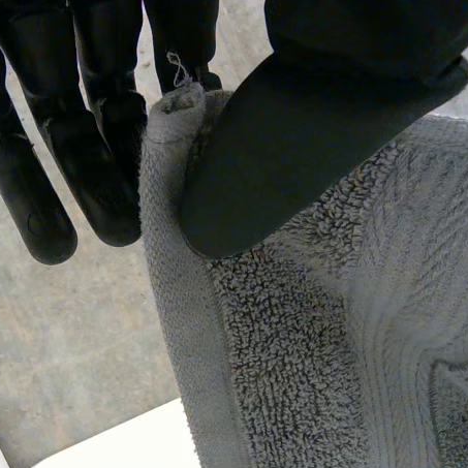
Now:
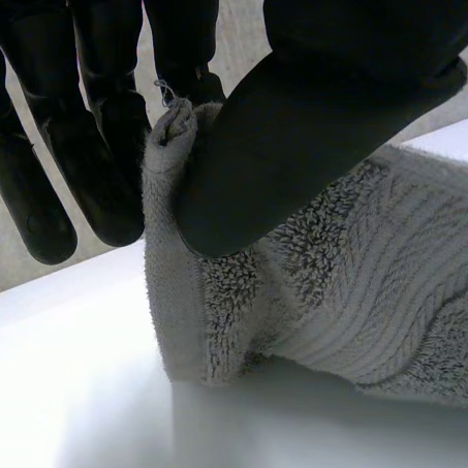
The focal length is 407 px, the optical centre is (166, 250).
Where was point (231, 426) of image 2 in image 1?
out of view
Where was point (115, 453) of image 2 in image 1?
out of view
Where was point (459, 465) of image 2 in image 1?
out of view
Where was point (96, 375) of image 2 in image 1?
out of view
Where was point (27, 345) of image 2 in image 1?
out of view
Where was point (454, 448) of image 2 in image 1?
out of view
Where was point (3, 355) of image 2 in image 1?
out of view
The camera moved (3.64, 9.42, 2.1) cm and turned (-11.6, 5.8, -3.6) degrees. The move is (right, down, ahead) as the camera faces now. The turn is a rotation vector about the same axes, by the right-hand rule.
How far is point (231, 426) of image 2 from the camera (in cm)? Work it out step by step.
Match in image 1: out of view, so can't triangulate
Depth ≈ 21.9 cm
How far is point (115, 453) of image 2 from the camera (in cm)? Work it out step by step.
Match in image 1: out of view, so can't triangulate
Depth ≈ 23.1 cm
